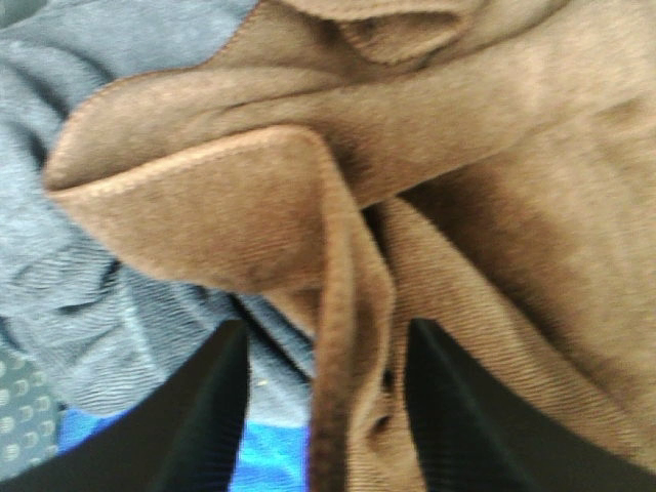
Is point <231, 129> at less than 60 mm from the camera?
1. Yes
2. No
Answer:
2. No
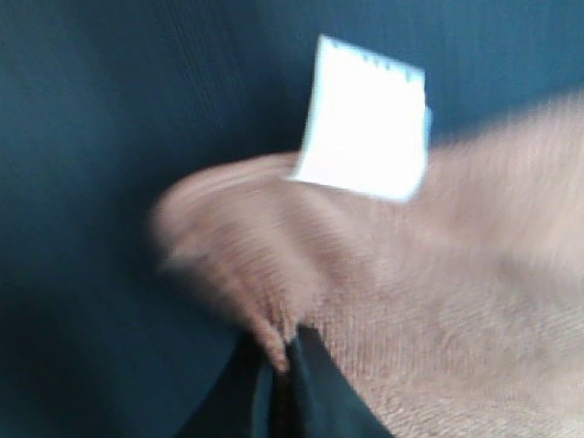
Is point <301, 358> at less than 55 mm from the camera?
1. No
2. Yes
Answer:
1. No
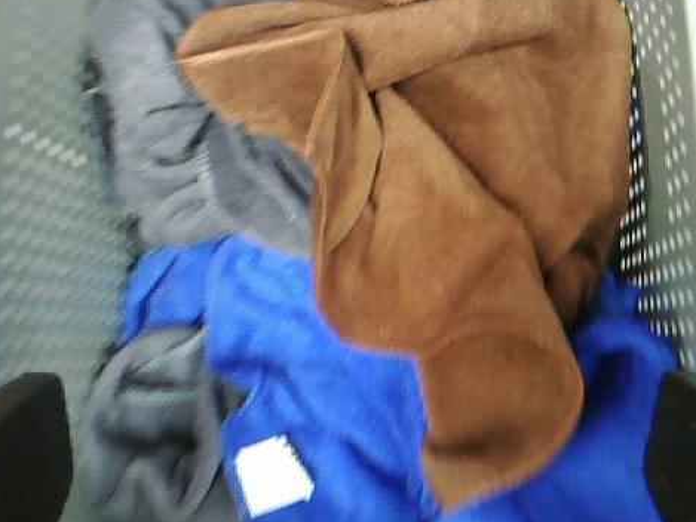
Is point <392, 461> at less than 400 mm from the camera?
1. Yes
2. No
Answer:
1. Yes
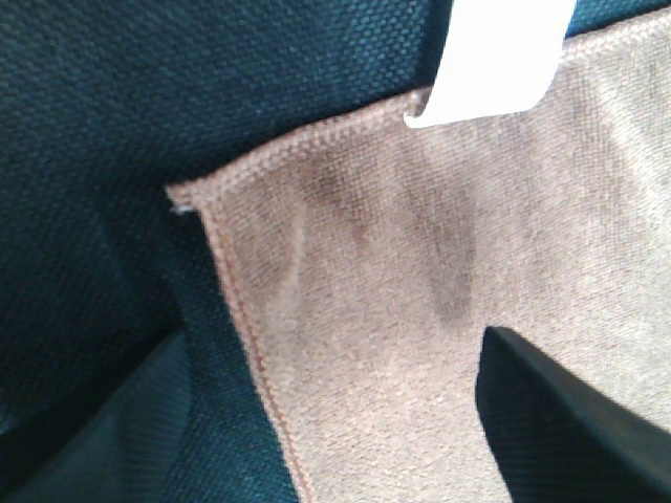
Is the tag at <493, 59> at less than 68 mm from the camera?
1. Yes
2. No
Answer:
2. No
